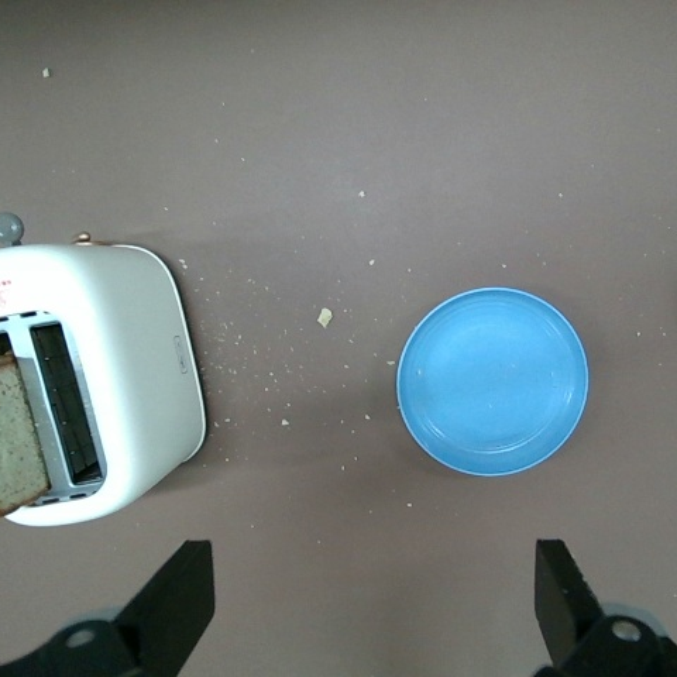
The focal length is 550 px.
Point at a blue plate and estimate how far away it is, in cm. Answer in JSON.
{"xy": [492, 373], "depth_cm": 58.1}
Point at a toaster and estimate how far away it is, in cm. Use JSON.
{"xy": [88, 313], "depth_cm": 41.0}
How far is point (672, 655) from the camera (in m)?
0.101
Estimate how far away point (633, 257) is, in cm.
57.2
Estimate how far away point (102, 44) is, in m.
0.532
